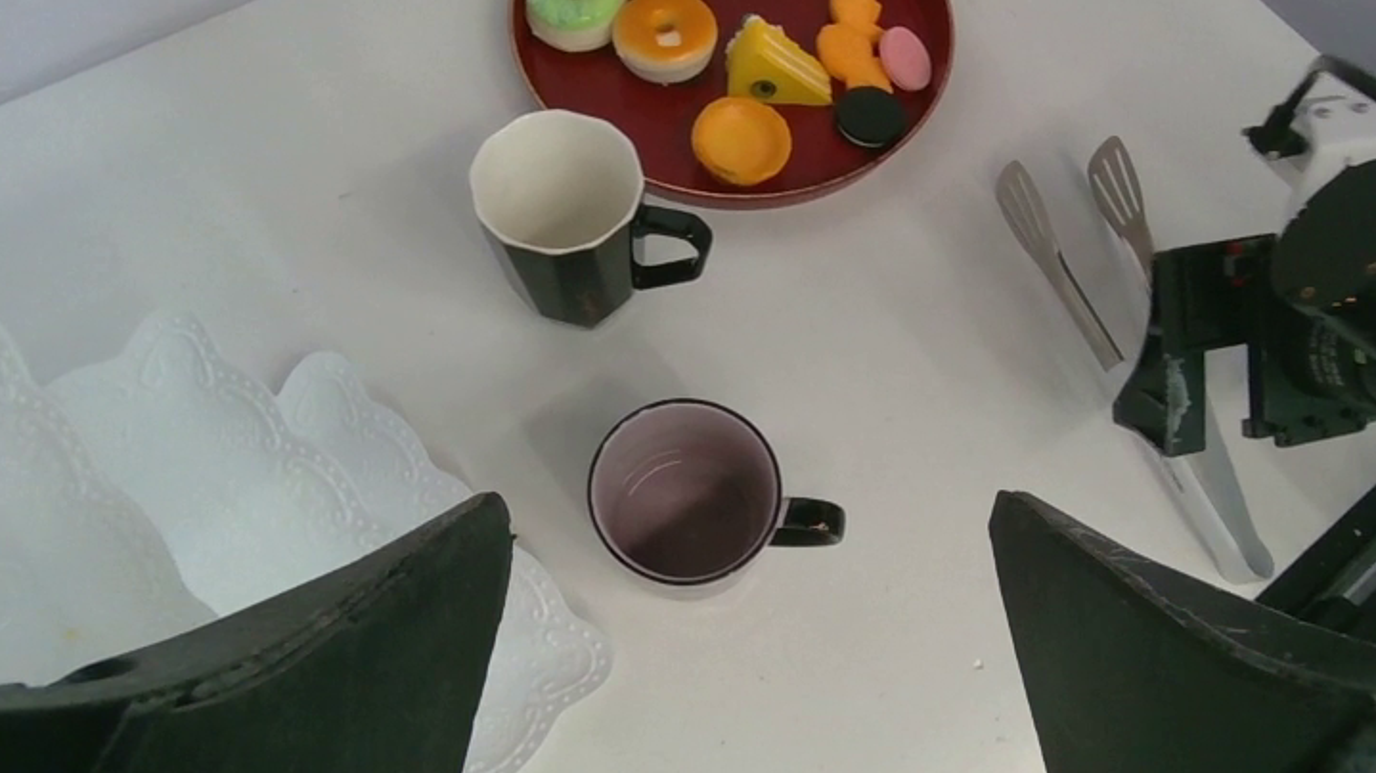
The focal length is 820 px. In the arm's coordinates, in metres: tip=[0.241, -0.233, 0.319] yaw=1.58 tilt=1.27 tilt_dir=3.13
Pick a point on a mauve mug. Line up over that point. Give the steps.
Mauve mug: pixel (686, 492)
Where the gripper would land: (711, 664)
Offset right in the image ≈ -0.017 m
Offset up in the image ≈ 0.088 m
Image right, in the arm's axes = (cos(yaw), sin(yaw)) = (cos(1.58), sin(1.58)) = (-0.009, 1.000)
Image up, in the arm's axes = (-sin(yaw), cos(yaw)) = (-1.000, -0.009)
Move = offset right · image right + offset up · image up = -0.017 · (-0.009, 1.000) + 0.088 · (-1.000, -0.009) = (-0.088, -0.018) m
Target = tip + move = (0.241, -0.233) + (-0.088, -0.018) = (0.153, -0.251) m
Length of the move = √((-0.088)² + (-0.018)²) = 0.090 m
Lined up already (within 0.02 m)? 0.090 ≥ 0.02, so no
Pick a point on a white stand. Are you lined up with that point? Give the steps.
White stand: pixel (232, 467)
Where the gripper would land: (711, 664)
Offset right in the image ≈ -0.191 m
Offset up in the image ≈ 0.060 m
Image right, in the arm's axes = (cos(yaw), sin(yaw)) = (cos(1.58), sin(1.58)) = (-0.009, 1.000)
Image up, in the arm's axes = (-sin(yaw), cos(yaw)) = (-1.000, -0.009)
Move = offset right · image right + offset up · image up = -0.191 · (-0.009, 1.000) + 0.060 · (-1.000, -0.009) = (-0.058, -0.192) m
Target = tip + move = (0.241, -0.233) + (-0.058, -0.192) = (0.183, -0.425) m
Length of the move = √((-0.058)² + (-0.192)²) = 0.201 m
Lined up (within 0.02 m)? 0.201 ≥ 0.02, so no
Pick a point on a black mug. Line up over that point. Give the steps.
Black mug: pixel (557, 211)
Where the gripper would land: (711, 664)
Offset right in the image ≈ -0.089 m
Offset up in the image ≈ 0.224 m
Image right, in the arm's axes = (cos(yaw), sin(yaw)) = (cos(1.58), sin(1.58)) = (-0.009, 1.000)
Image up, in the arm's axes = (-sin(yaw), cos(yaw)) = (-1.000, -0.009)
Move = offset right · image right + offset up · image up = -0.089 · (-0.009, 1.000) + 0.224 · (-1.000, -0.009) = (-0.223, -0.091) m
Target = tip + move = (0.241, -0.233) + (-0.223, -0.091) = (0.018, -0.324) m
Length of the move = √((-0.223)² + (-0.091)²) = 0.241 m
Lined up already (within 0.02 m)? 0.241 ≥ 0.02, so no
